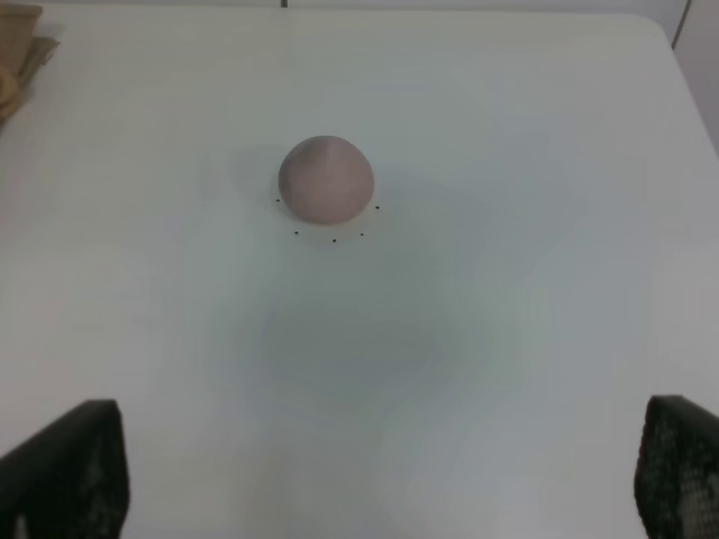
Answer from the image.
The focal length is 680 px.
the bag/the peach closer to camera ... peach
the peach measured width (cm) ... 6.9
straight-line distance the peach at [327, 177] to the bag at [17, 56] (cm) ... 32.6
